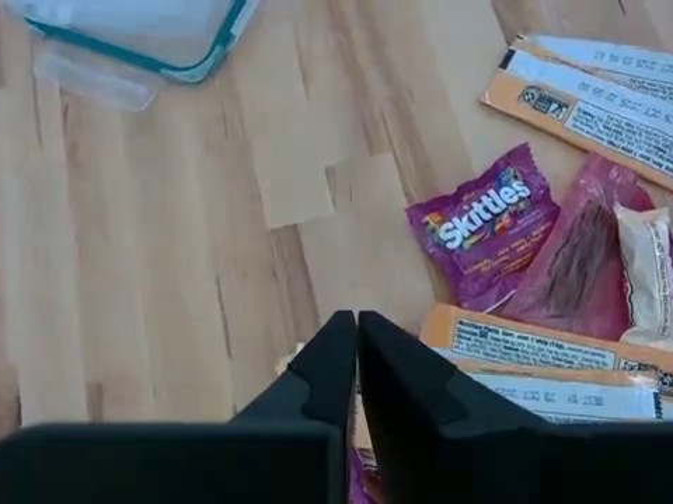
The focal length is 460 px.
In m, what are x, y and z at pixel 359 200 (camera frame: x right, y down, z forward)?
(0.014, -0.031, 0.281)

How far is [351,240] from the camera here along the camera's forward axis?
276 mm

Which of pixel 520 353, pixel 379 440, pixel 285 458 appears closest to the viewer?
pixel 285 458

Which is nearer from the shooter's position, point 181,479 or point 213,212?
point 181,479

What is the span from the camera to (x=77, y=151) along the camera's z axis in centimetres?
31.0

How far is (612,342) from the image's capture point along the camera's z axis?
0.792 ft

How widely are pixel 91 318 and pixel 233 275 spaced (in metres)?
0.098

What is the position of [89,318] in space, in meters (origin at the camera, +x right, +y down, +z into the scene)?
(-0.160, 0.043, 0.286)

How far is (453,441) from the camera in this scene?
0.053 meters

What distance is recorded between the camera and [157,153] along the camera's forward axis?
30.3 cm

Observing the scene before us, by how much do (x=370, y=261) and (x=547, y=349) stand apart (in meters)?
0.106

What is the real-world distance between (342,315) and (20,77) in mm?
362

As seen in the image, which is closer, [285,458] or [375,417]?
[285,458]

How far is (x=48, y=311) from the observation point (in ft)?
0.949

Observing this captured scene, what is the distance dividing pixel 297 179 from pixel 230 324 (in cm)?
9.9

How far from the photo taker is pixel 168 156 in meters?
0.302

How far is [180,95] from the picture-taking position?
0.312 metres

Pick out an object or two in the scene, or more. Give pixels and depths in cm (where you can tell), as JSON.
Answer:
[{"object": "clear container", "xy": [133, 31]}, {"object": "counter", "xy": [77, 252], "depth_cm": 29.4}]
